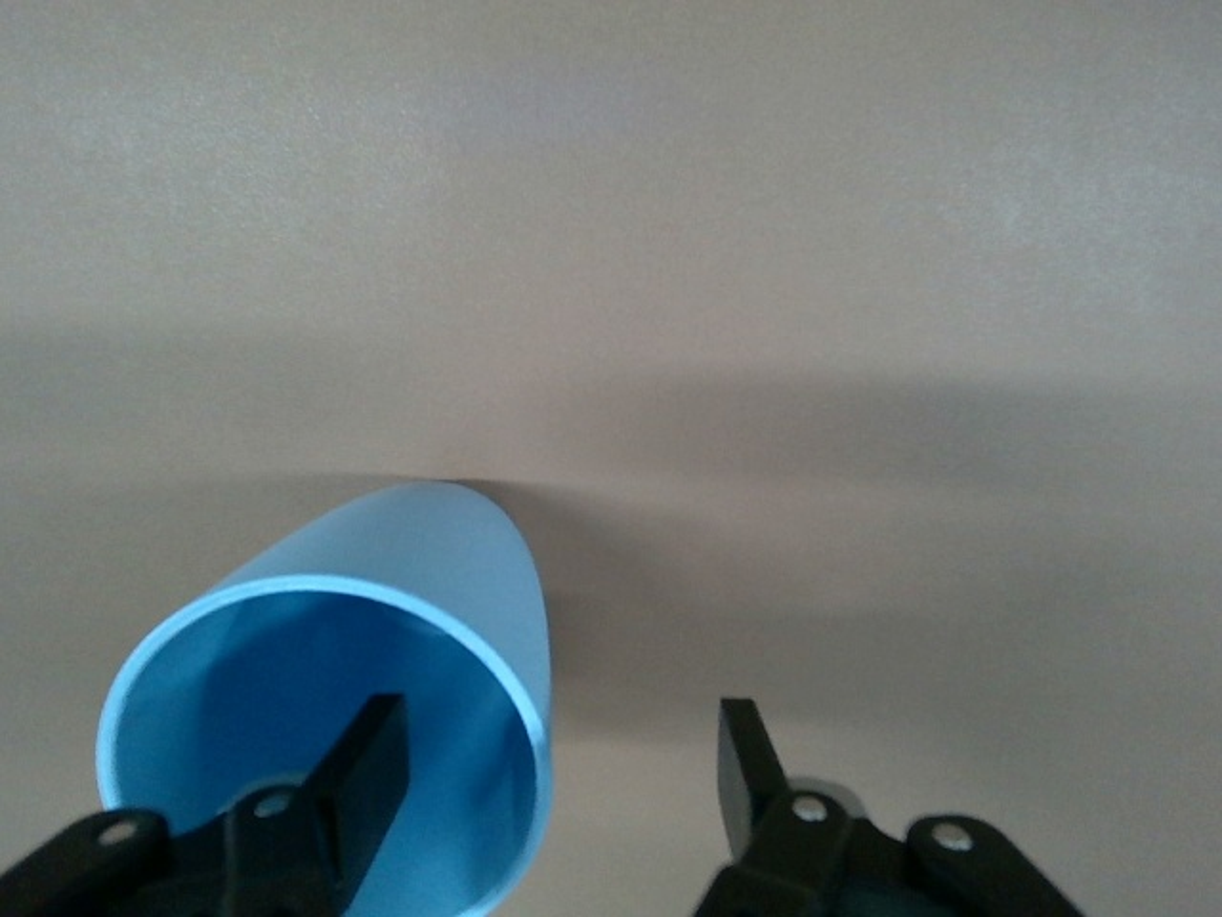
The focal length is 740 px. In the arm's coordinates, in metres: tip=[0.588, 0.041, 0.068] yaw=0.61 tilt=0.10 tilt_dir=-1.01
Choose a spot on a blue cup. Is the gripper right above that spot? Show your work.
Blue cup: at (409, 593)
Spot straight below the gripper: (567, 730)
Error right in the image ≈ -0.023 m
Error up in the image ≈ 0.046 m
Image right, in the arm's axes = (cos(yaw), sin(yaw)) = (cos(0.61), sin(0.61)) = (0.820, 0.573)
Image up, in the arm's axes = (-sin(yaw), cos(yaw)) = (-0.573, 0.820)
Move = error right · image right + error up · image up = -0.023 · (0.820, 0.573) + 0.046 · (-0.573, 0.820) = (-0.045, 0.025) m
Goal = tip + move = (0.588, 0.041) + (-0.045, 0.025) = (0.543, 0.066) m
Length of the move = √((-0.045)² + 0.025²) = 0.051 m
Lined up (within 0.02 m)? 0.051 ≥ 0.02, so no
